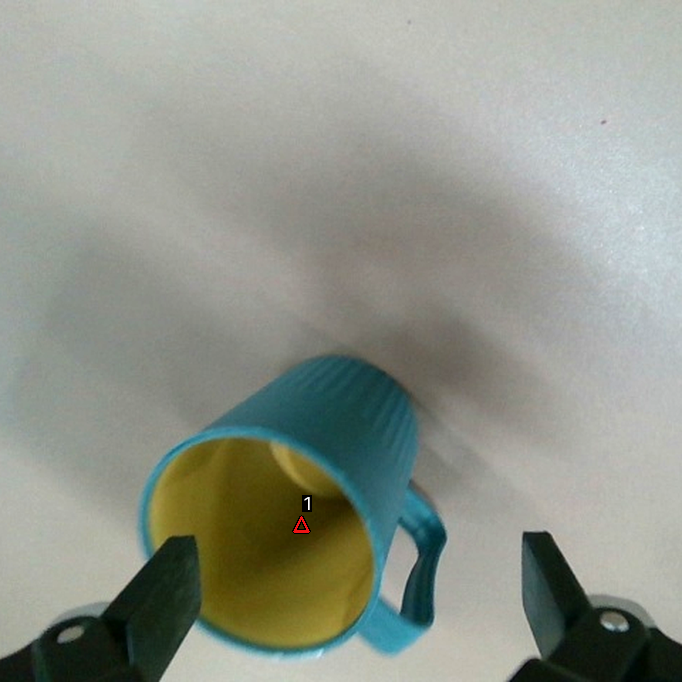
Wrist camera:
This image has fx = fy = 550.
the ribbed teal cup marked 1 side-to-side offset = left: 3.1 cm
